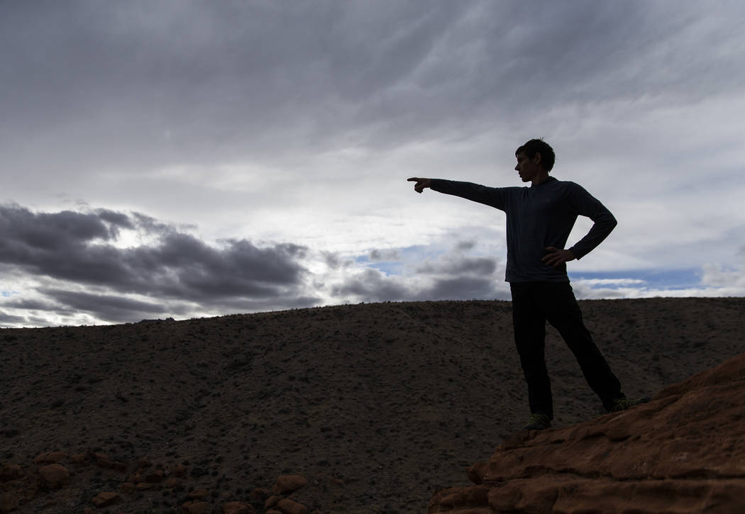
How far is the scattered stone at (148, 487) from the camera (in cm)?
633.2
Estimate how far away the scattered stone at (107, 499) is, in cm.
607.0
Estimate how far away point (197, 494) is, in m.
6.113
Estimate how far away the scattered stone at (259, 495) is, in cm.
610.9
